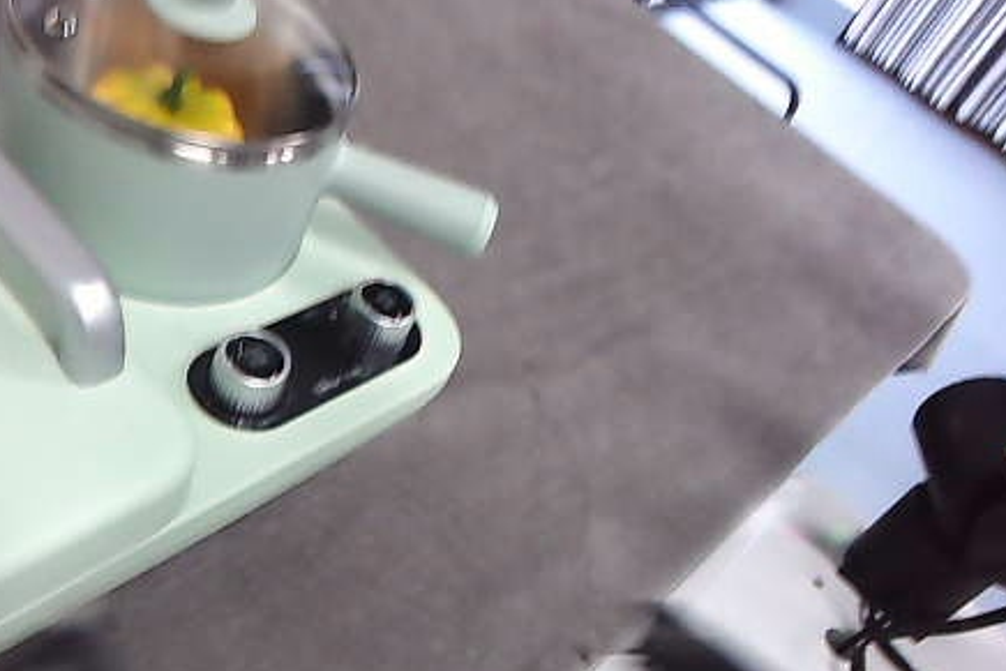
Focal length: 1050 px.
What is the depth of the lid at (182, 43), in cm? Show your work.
Real size ≈ 15.2 cm
Endpoints: (13, 40), (341, 47)
Size in the image = √((341 − 13)² + (47 − 40)²) = 328 px
Depth = focal length × real size / size in the image = 1050 × 15.2 / 328 = 48.7 cm
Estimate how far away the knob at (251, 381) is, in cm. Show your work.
Real size ≈ 3.8 cm
Endpoints: (251, 333), (251, 416)
Size in the image = 416 − 333 = 83 px
Depth = focal length × real size / size in the image = 1050 × 3.8 / 83 = 48.1 cm
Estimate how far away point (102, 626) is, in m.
0.43
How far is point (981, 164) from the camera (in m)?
3.20
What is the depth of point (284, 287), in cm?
51.5
